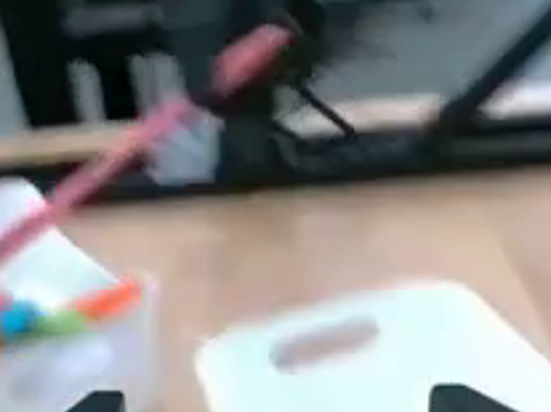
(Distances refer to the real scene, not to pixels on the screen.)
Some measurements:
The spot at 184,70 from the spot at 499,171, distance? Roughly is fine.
39 centimeters
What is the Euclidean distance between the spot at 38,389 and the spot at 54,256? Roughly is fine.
17 centimeters
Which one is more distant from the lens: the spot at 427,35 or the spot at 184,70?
the spot at 427,35
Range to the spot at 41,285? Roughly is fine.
59 centimeters
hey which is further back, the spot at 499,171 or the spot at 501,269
the spot at 499,171
